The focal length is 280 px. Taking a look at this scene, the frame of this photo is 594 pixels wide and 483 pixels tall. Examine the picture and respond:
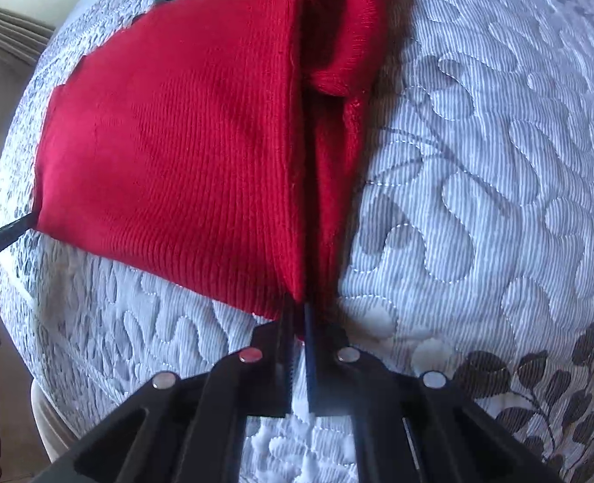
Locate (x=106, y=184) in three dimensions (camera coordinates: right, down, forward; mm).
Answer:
(-147, -43, 174)

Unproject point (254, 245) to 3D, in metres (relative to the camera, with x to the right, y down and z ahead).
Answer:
(-0.019, 0.002, 0.120)

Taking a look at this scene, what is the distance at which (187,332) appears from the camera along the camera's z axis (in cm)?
13.7

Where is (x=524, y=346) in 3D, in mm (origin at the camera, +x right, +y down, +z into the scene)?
(87, 41, 74)

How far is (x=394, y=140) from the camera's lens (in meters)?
0.104

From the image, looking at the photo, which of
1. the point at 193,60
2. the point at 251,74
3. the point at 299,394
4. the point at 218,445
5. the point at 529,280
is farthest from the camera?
the point at 193,60

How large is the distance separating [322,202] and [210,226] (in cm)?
5.7

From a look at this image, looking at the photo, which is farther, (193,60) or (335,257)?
(193,60)

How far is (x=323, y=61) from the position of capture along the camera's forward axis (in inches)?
4.27

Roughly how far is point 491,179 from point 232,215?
113 millimetres

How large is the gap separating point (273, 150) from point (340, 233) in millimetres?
47

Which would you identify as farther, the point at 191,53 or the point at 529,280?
the point at 191,53

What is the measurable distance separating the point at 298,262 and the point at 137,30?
0.330m

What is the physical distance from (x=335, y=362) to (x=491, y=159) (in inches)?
3.70

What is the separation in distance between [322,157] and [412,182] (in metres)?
0.038

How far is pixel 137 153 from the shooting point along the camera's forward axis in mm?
162

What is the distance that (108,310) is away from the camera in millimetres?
169

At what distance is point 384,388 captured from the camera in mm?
63

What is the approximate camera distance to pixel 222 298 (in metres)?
0.122

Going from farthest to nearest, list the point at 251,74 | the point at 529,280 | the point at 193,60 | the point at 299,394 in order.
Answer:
the point at 193,60
the point at 251,74
the point at 299,394
the point at 529,280

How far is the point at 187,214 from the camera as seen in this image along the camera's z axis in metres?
0.137

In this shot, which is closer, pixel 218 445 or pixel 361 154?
pixel 218 445

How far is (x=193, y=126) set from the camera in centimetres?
14.2
